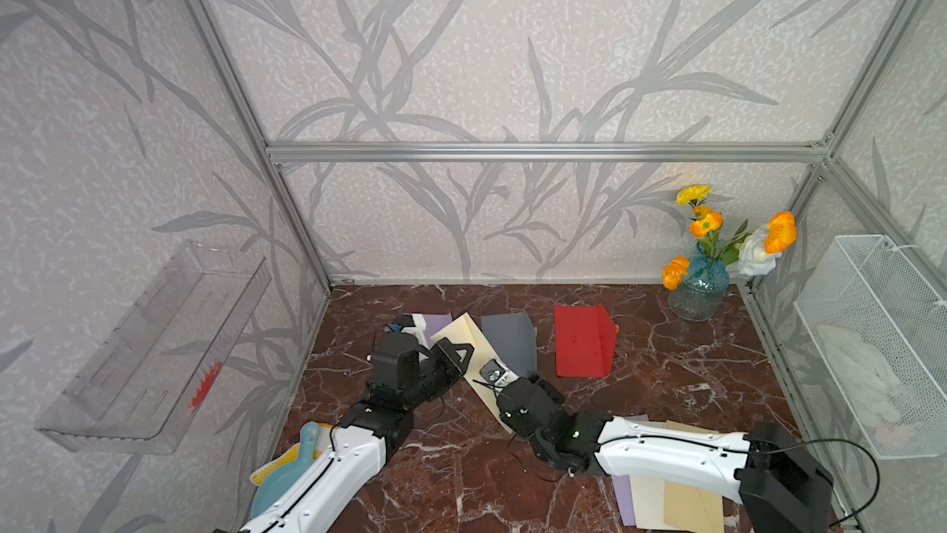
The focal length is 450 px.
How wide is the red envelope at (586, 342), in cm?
14.7
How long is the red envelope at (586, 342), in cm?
21.2
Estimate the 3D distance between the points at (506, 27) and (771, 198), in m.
0.718
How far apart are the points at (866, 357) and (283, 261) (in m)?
1.227
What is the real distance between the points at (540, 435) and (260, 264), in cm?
55.2
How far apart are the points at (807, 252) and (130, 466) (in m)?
1.372
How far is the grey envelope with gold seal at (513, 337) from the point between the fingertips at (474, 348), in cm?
30.2
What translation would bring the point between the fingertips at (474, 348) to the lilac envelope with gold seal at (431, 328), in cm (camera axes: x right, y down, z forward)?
-7.1, -3.8, -3.4
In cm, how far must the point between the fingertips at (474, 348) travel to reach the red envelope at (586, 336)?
38.8
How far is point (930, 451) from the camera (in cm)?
71.2
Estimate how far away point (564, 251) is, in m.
1.201
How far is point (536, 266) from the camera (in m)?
1.240
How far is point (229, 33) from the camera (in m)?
0.801
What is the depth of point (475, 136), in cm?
96.1
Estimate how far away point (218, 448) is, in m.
0.854
